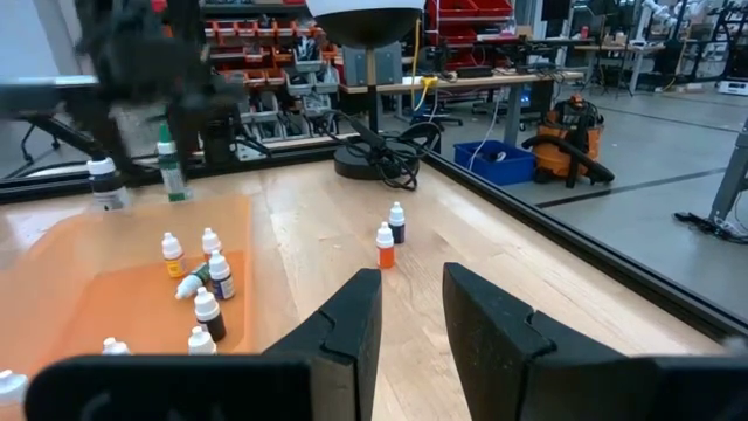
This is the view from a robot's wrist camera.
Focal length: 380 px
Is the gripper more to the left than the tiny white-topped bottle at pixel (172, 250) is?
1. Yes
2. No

2

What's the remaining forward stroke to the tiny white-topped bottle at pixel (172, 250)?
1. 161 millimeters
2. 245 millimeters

2

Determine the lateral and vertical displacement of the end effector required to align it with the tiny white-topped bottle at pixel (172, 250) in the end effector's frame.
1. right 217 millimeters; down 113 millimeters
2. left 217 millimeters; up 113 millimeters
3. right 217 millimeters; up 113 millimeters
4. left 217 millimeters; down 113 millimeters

4

